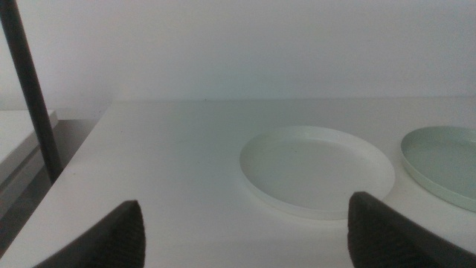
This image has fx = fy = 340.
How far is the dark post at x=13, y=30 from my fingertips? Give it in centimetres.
37.0cm

